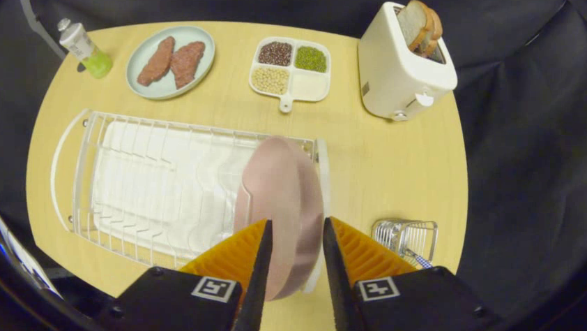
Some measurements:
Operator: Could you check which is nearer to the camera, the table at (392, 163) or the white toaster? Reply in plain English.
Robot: The white toaster is nearer.
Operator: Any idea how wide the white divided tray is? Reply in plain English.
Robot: 16.9 cm wide.
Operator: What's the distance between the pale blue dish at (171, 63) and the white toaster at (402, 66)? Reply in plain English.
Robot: About 46.2 cm apart.
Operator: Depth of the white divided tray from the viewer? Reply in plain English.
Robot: About 45.4 cm.
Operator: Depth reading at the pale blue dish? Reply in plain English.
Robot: Roughly 41.4 cm from the viewpoint.
